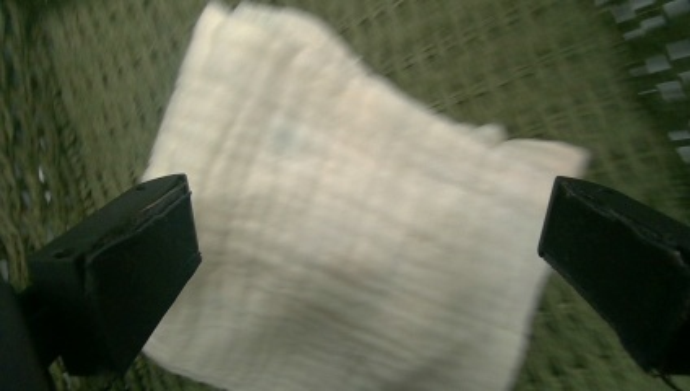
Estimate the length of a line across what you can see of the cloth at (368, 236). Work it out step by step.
Physical size ≈ 18.4 cm
Opposite edges: (151, 163), (538, 293)
Apparent size = √((538 − 151)² + (293 − 163)²) = 408 px
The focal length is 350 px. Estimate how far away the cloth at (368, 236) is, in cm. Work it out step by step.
Distance = focal length × physical size ÷ apparent size = 350 × 18.4 ÷ 408 = 15.8 cm
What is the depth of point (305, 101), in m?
0.163
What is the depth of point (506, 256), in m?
0.150
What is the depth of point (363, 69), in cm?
16.2
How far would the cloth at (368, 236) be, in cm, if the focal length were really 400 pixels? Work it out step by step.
Distance = focal length × physical size ÷ apparent size = 400 × 18.4 ÷ 408 = 18.0 cm
